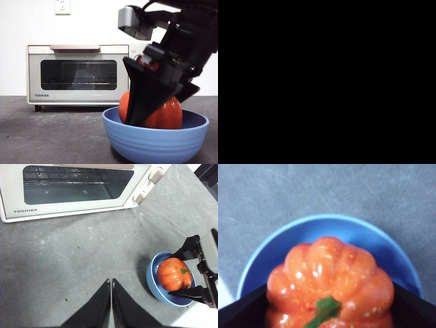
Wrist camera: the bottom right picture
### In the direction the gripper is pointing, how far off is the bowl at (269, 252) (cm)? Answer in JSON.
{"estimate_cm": 1.3}

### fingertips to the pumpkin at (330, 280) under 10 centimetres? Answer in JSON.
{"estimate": true}

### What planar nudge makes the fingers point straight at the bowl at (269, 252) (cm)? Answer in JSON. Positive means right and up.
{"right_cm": -5.1, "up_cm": 2.0}

